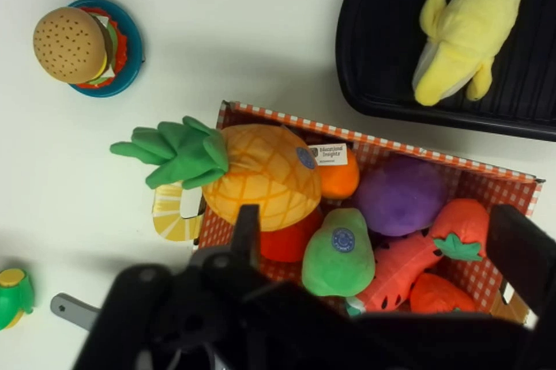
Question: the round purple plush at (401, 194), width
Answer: 8.4 centimeters

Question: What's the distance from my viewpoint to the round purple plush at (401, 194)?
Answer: I'd estimate 37.8 centimeters.

